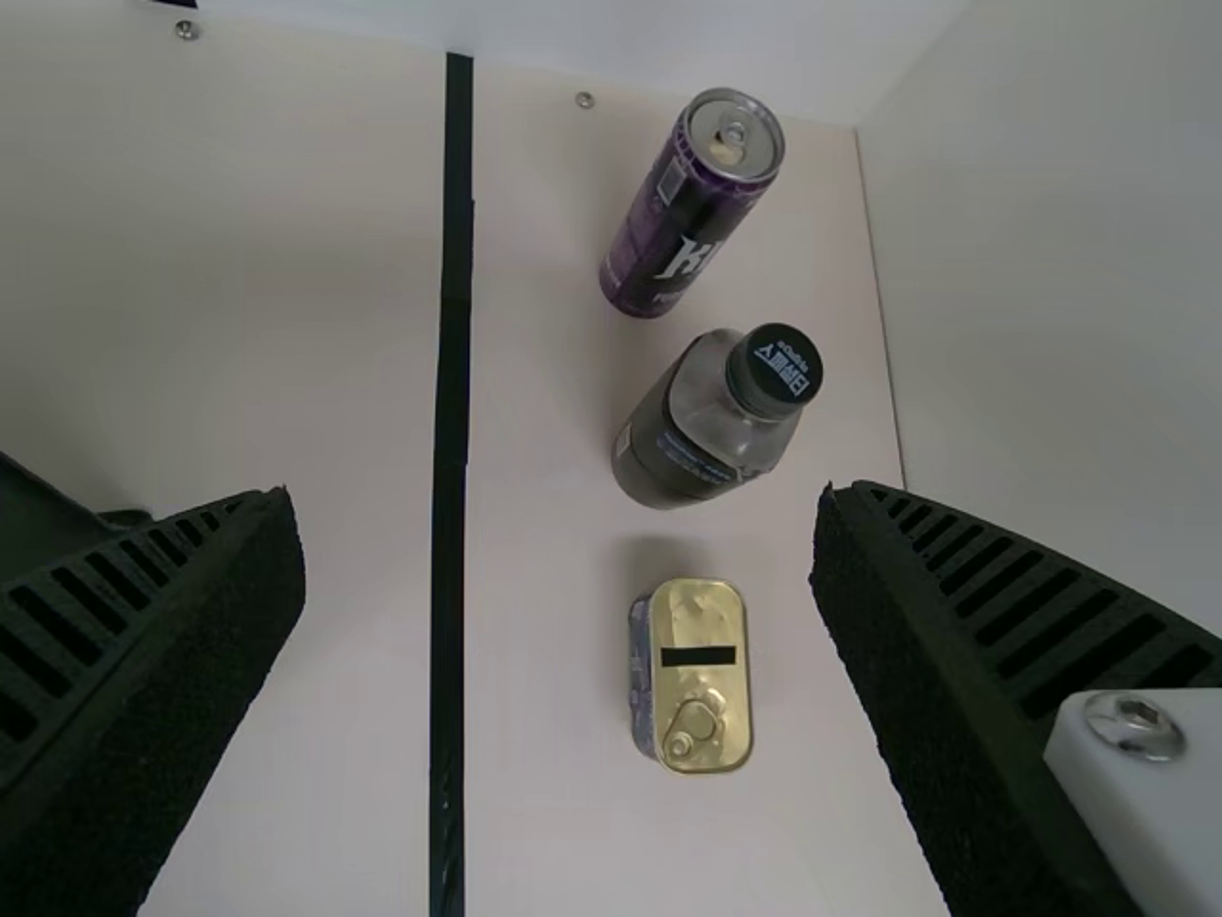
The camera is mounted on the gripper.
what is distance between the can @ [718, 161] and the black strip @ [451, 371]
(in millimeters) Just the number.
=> 196
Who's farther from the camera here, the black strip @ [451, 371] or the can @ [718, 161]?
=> black strip
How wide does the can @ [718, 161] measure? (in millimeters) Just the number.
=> 53
